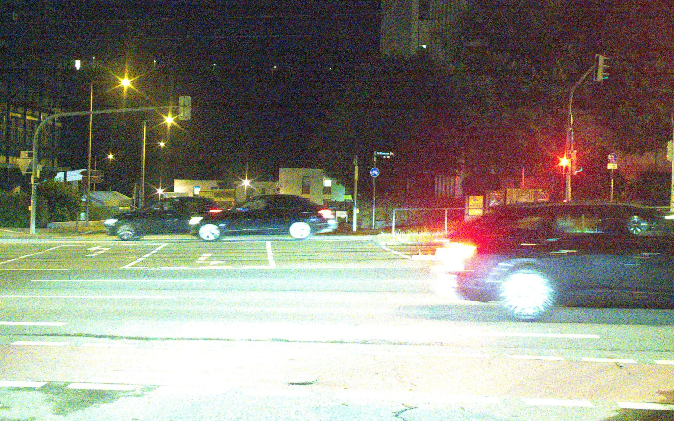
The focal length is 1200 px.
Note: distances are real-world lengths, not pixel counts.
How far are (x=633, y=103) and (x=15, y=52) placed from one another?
35.2m

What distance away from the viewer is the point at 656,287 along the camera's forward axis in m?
14.4

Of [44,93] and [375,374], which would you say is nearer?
[375,374]

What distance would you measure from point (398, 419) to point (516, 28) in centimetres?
4681

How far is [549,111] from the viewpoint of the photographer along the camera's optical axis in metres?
51.0

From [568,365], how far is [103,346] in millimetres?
4519

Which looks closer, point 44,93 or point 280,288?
point 280,288

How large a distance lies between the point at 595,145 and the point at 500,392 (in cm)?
4308

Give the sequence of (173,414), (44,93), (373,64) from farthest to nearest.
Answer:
1. (44,93)
2. (373,64)
3. (173,414)

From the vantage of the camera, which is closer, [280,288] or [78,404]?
[78,404]

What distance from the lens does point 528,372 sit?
10.8 m

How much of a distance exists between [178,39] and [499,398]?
23305mm

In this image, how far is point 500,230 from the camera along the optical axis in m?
15.0

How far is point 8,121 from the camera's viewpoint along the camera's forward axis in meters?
67.3

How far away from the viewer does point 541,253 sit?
1452 cm

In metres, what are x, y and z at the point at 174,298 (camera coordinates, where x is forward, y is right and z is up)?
(17.13, -2.28, -1.31)

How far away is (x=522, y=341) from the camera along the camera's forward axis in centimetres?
1296

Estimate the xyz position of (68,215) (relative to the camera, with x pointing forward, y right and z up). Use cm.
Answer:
(6580, -1456, -53)

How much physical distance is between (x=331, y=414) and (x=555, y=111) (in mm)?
44519

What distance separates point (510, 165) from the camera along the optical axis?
168 ft

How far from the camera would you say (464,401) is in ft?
30.2

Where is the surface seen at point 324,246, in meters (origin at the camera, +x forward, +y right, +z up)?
(32.48, -0.29, -1.08)

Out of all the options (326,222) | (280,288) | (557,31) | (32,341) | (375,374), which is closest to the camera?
(375,374)
